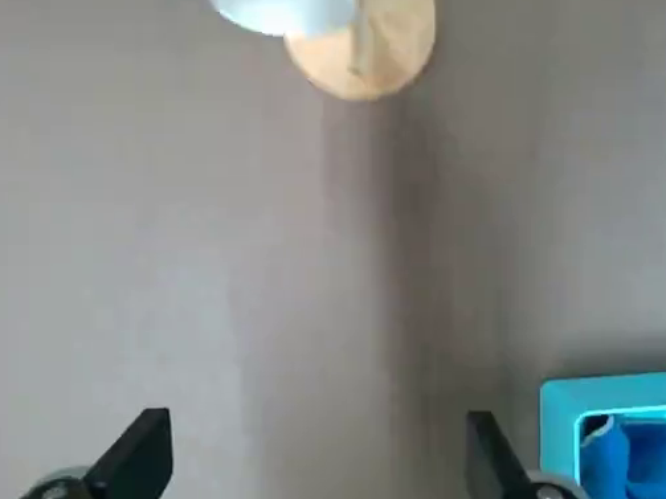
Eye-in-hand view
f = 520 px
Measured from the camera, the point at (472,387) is twenty-two inches away.
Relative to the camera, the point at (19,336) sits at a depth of twenty-one inches.
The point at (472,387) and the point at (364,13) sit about sixteen inches from each other.
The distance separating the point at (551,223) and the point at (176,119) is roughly sixteen inches.
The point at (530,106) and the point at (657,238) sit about eight inches from each other.
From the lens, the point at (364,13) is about twenty inches away.
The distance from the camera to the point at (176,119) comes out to twenty inches.
